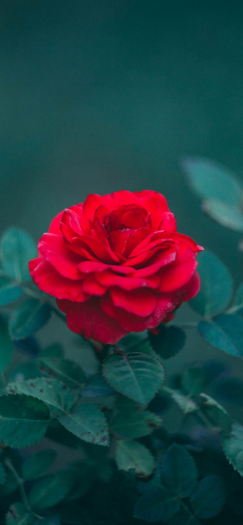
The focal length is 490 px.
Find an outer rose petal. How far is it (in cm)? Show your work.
Location: (92, 321)
Opposite edges: (57, 301), (121, 337)
Size in the image = √((121 - 57)² + (337 - 301)²) = 73 px
True size ≈ 2.4 cm
Depth = focal length · true size / size in the image = 490 · 2.4 / 73 = 16.1 cm
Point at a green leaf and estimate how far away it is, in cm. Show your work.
Location: (212, 285)
Opposite edges: (211, 316), (212, 253)
Size in the image = √((212 - 211)² + (316 - 253)²) = 63 px
True size ≈ 2.9 cm
Depth = focal length · true size / size in the image = 490 · 2.9 / 63 = 22.6 cm
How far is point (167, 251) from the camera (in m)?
0.162
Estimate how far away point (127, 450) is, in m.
0.187
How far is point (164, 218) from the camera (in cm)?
17.6
